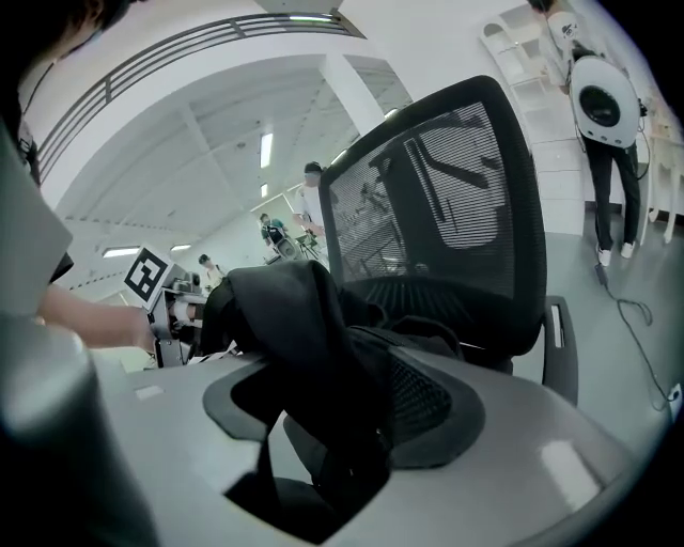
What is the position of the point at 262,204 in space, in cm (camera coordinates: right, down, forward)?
(-294.3, -247.0, 566.5)

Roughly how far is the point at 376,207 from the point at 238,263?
6246 mm

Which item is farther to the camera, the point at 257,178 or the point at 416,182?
the point at 257,178

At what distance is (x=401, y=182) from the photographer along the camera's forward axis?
28.6 cm

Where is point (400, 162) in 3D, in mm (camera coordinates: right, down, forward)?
(120, -208, 274)

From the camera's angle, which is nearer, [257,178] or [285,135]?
[285,135]

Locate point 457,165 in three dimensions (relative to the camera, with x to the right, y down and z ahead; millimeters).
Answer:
(189, -165, 197)

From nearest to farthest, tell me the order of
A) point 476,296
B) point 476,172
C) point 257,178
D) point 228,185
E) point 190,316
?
point 190,316 < point 476,172 < point 476,296 < point 228,185 < point 257,178

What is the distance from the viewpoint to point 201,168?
201.7 centimetres

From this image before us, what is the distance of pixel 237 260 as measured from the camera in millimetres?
5341

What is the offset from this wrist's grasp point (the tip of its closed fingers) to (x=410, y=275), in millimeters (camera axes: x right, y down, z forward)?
(158, -40, 216)

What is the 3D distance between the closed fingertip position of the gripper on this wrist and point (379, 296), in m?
0.309

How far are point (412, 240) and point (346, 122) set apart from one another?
4.826m

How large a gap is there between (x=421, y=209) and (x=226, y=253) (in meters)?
6.476

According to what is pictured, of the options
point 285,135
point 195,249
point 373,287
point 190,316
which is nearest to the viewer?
point 190,316

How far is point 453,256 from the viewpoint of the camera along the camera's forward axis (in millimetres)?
244

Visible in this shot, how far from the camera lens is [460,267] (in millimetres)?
237

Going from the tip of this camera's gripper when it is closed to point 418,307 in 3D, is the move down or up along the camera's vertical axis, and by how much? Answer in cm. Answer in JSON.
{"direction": "down", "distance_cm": 2.9}

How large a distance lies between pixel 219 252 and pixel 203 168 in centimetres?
376.3

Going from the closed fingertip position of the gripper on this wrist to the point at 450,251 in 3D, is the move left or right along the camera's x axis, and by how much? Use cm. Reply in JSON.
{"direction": "right", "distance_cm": 19.9}

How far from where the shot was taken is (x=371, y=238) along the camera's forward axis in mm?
377

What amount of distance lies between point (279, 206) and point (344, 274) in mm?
6436

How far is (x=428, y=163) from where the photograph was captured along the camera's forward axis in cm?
23.5

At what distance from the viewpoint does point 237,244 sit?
533.0cm

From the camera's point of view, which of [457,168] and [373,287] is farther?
[373,287]

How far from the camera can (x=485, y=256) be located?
0.647 ft

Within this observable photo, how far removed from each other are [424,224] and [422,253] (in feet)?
0.181
